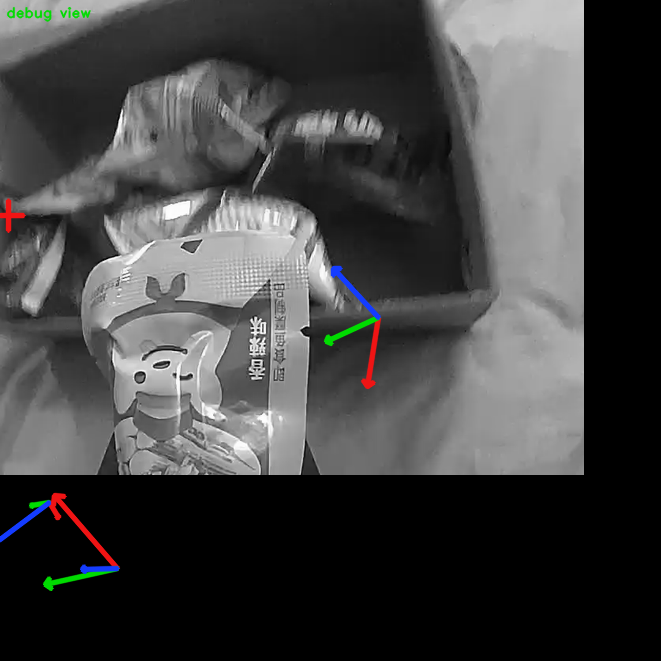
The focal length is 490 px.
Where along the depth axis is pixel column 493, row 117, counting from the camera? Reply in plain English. From the viewpoint of this photo, pixel column 493, row 117 is 12.6 inches away.
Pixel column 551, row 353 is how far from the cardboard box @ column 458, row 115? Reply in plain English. The distance of the cardboard box @ column 458, row 115 from pixel column 551, row 353 is about 4.9 inches.
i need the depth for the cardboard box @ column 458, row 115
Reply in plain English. Measured from the camera, the cardboard box @ column 458, row 115 is 7.8 inches away.
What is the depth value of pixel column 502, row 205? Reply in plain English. Along the camera's viewing axis, pixel column 502, row 205 is 10.9 inches out.
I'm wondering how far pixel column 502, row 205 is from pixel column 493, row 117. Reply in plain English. Taking depth into account, pixel column 493, row 117 and pixel column 502, row 205 are 3.2 inches apart.
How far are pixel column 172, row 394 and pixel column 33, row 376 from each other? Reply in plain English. Taking depth into account, pixel column 172, row 394 and pixel column 33, row 376 are 10.0 inches apart.
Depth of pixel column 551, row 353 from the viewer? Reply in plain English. From the viewpoint of this photo, pixel column 551, row 353 is 8.5 inches away.
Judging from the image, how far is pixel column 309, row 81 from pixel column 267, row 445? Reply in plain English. The real-world distance between pixel column 309, row 81 and pixel column 267, row 445 is approximately 10.9 inches.
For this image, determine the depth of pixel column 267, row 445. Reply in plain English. The range from the camera to pixel column 267, row 445 is 3.5 inches.
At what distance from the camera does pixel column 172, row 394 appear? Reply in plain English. Measured from the camera, pixel column 172, row 394 is 3.5 inches away.
